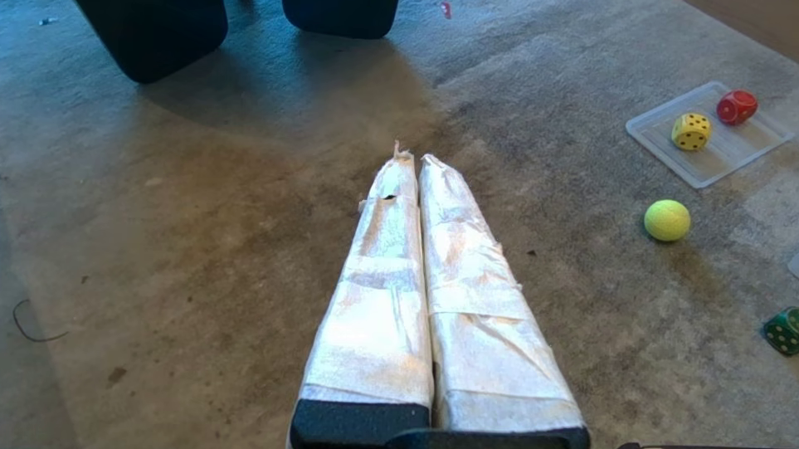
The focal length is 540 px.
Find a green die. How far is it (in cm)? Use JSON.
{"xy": [793, 329], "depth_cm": 72.7}
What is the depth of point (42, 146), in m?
0.99
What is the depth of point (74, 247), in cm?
85.7
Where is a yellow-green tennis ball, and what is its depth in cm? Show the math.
Position in the image: (668, 221)
Endpoints: (667, 200), (667, 241)
Apparent size = 241 - 200 = 41 px
True size ≈ 6.4 cm
Depth = focal length * true size / apparent size = 540 * 6.4 / 41 = 84.3 cm
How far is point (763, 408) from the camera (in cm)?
71.0
